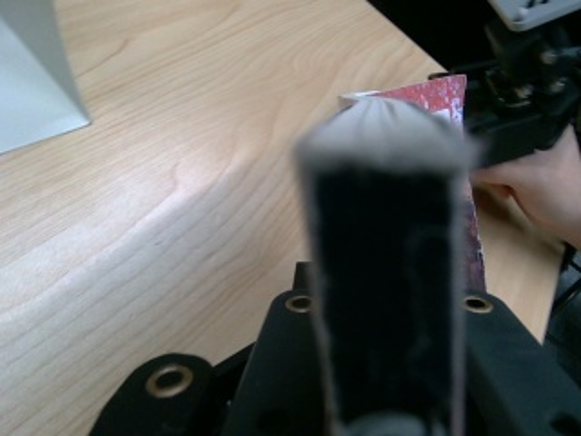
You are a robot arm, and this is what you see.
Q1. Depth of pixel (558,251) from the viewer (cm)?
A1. Close to 33.6 cm.

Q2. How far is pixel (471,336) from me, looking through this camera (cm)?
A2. Roughly 6.6 cm.

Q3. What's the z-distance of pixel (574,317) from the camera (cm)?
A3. It's 117.8 cm away.

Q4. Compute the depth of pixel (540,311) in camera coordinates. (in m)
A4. Estimated at 0.290 m.

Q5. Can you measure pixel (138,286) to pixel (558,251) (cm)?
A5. ~34.5 cm

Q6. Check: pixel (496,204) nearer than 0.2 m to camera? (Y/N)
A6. N.

